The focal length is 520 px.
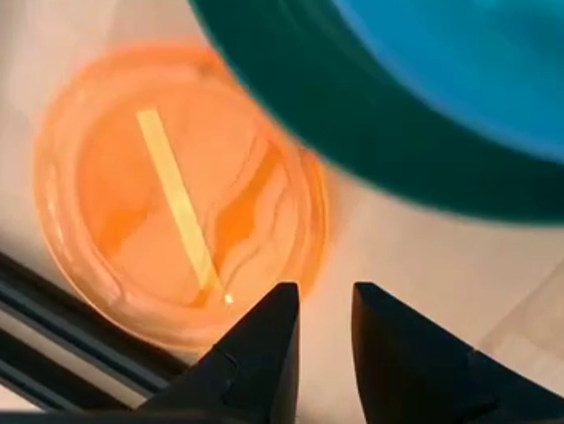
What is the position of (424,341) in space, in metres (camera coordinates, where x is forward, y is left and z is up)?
(0.077, -0.021, -0.019)

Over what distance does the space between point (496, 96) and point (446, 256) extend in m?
0.10

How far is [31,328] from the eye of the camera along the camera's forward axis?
0.972 ft

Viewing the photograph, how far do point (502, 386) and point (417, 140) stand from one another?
5.08 inches

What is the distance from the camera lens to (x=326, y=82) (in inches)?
7.28

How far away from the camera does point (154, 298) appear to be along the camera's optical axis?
0.27 metres

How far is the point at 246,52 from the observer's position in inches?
7.01

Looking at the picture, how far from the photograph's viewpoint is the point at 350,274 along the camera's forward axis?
24.4 cm

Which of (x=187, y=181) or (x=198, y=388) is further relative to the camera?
(x=187, y=181)

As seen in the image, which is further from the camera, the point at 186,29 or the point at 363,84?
the point at 186,29

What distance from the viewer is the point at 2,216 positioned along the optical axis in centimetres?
28.3

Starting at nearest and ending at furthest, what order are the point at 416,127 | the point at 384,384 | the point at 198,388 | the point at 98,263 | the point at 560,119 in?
1. the point at 198,388
2. the point at 384,384
3. the point at 560,119
4. the point at 416,127
5. the point at 98,263

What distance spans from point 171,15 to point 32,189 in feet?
0.38

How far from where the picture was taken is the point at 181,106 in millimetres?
241

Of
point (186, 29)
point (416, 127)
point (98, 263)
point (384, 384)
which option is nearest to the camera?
point (384, 384)

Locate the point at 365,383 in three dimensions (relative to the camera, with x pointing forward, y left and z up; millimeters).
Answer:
(95, -15, -32)

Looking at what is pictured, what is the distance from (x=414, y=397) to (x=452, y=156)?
124 mm

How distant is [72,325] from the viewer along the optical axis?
27.4 cm

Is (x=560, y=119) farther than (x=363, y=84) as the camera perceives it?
No

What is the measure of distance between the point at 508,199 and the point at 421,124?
1.55 inches

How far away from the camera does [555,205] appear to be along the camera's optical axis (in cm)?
16.7

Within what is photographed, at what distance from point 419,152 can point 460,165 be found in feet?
0.05

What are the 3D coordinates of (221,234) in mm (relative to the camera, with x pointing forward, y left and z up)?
(257, 30, -11)
